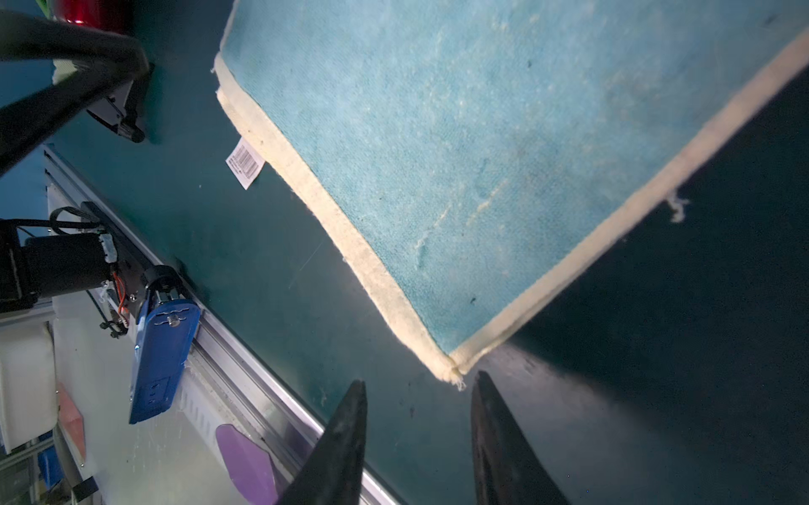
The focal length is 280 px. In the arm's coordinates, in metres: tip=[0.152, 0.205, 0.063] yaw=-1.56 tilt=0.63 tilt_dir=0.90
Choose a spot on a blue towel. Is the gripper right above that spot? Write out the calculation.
Blue towel: at (478, 134)
Spot straight below the gripper: (456, 332)
Error right in the picture ≈ 0.010 m
Error up in the picture ≈ 0.089 m
Picture right, in the arm's axes = (cos(yaw), sin(yaw)) = (cos(-1.56), sin(-1.56)) = (0.011, -1.000)
Picture up, in the arm's axes = (-sin(yaw), cos(yaw)) = (1.000, 0.011)
Move = error right * picture right + error up * picture up = 0.010 * (0.011, -1.000) + 0.089 * (1.000, 0.011) = (0.089, -0.009) m
New position = tip + move = (0.152, 0.205) + (0.089, -0.009) = (0.241, 0.196) m
Length of the move = sqrt(0.089^2 + (-0.009)^2) = 0.089 m
Lined up (within 0.02 m)? 0.089 >= 0.02, so no
